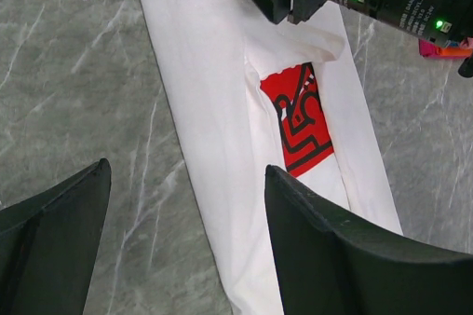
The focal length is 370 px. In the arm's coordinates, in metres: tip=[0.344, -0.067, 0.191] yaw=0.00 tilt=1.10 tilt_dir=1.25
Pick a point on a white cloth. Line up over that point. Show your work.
White cloth: at (215, 44)
Going straight down, the gripper lands at: (81, 170)
Gap right in the image ~ 0.124 m
Gap up in the image ~ 0.129 m
Image right, in the arm's axes = (cos(yaw), sin(yaw)) = (cos(0.00), sin(0.00)) = (1.000, 0.000)
Image up, in the arm's axes = (-sin(yaw), cos(yaw)) = (0.000, 1.000)
Move = gap right * image right + gap up * image up = 0.124 * (1.000, 0.000) + 0.129 * (0.000, 1.000) = (0.124, 0.129) m
New position = tip + move = (0.344, -0.067) + (0.124, 0.129) = (0.468, 0.062) m
Distance to move = sqrt(0.124**2 + 0.129**2) = 0.179 m
Lined up before moving (within 0.02 m)? 0.179 >= 0.02, so no
